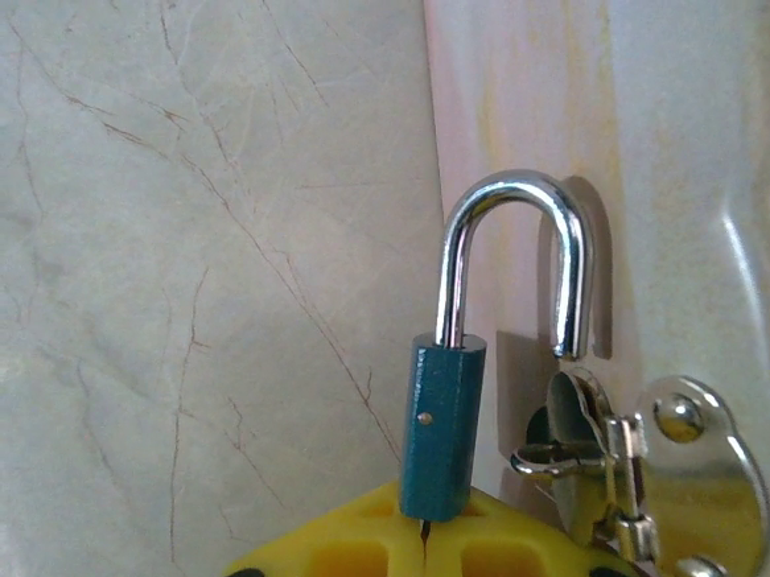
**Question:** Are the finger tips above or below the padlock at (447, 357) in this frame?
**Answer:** below

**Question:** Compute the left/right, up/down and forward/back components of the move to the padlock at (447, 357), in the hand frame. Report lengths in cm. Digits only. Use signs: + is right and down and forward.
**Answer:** 0.3, -3.5, -0.5

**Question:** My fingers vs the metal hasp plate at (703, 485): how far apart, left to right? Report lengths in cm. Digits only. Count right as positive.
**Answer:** 2.7

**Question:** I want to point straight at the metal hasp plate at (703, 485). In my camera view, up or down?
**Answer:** up

